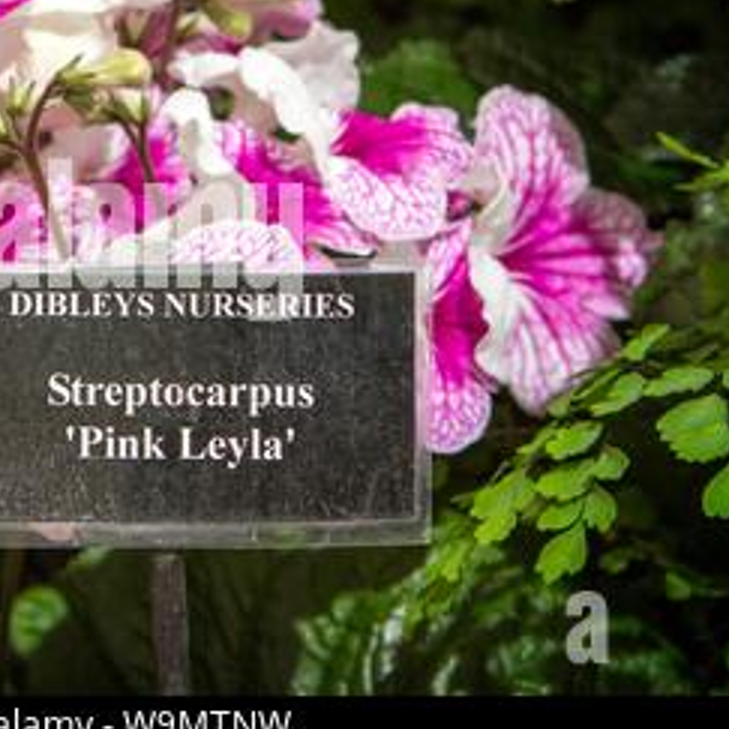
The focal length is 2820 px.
- the metal label stake located at (169, 622) distance from lens (cm): 54
